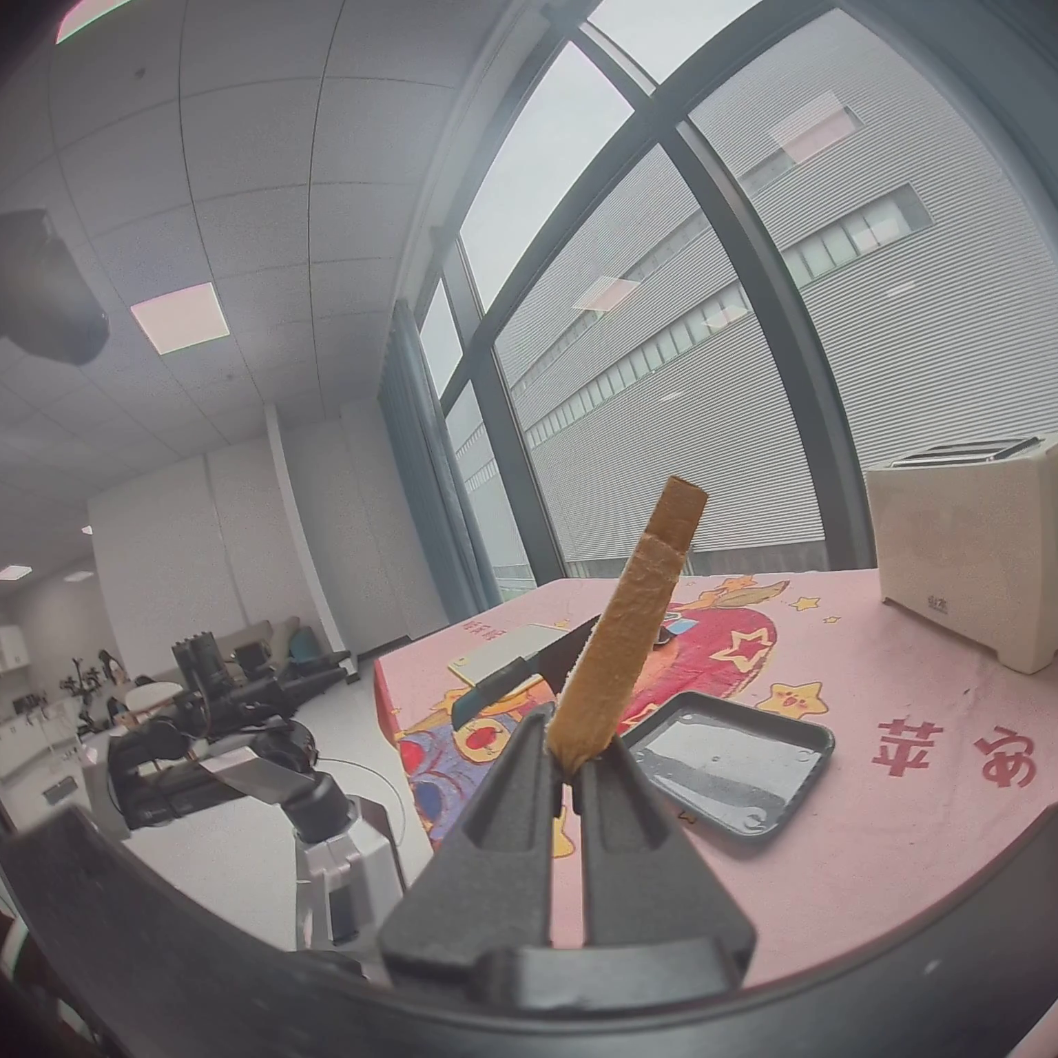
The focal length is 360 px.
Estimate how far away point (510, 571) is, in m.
2.327
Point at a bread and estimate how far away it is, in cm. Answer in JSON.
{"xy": [600, 685], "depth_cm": 6.5}
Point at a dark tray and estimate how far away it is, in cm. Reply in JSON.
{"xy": [738, 766], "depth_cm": 21.6}
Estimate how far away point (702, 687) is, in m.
0.337
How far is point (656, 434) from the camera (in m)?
1.128
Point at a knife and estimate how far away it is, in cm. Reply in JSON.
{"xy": [550, 662], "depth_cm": 41.7}
